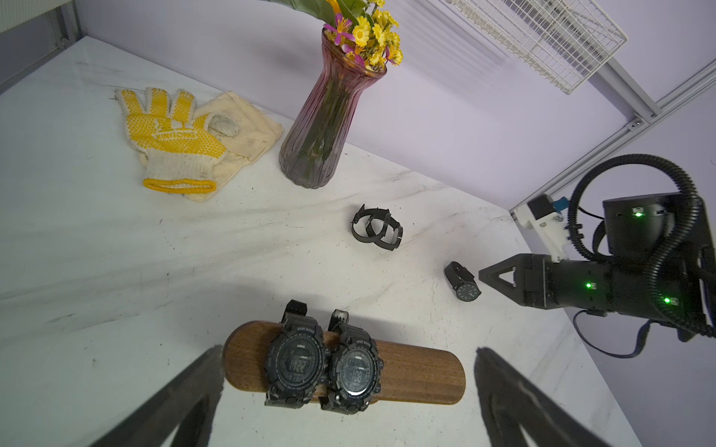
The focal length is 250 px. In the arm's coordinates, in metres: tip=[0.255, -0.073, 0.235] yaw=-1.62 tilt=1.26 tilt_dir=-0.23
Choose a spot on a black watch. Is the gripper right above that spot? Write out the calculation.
Black watch: at (356, 365)
Where the gripper would land: (242, 427)
Gap right in the picture ≈ 0.068 m
Gap up in the picture ≈ 0.034 m
Picture right, in the arm's axes = (cos(yaw), sin(yaw)) = (cos(-1.62), sin(-1.62)) = (-0.049, -0.999)
Picture up, in the arm's axes = (-sin(yaw), cos(yaw)) = (0.999, -0.049)
Move = gap right × picture right + gap up × picture up = 0.068 × (-0.049, -0.999) + 0.034 × (0.999, -0.049) = (0.031, -0.070) m
Target = tip + move = (0.255, -0.073) + (0.031, -0.070) = (0.286, -0.143) m
Length of the move = √(0.031² + (-0.070)²) = 0.077 m
Lined up (within 0.02 m)? 0.077 ≥ 0.02, so no
